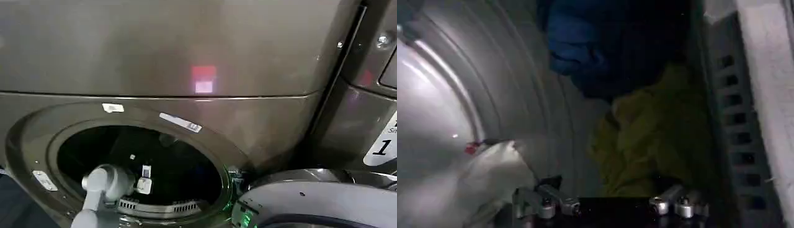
Input: Along the viewing direction, how far away is the surface at (474, 147)? A rough figure will do.
Output: 34 centimetres
Input: Camera-to-surface at (467, 157) range? A rough figure will do.
Output: 34 centimetres
Input: Straight-line distance, the surface at (467, 157) to the surface at (474, 147)? A rough figure will do.
Output: 2 centimetres
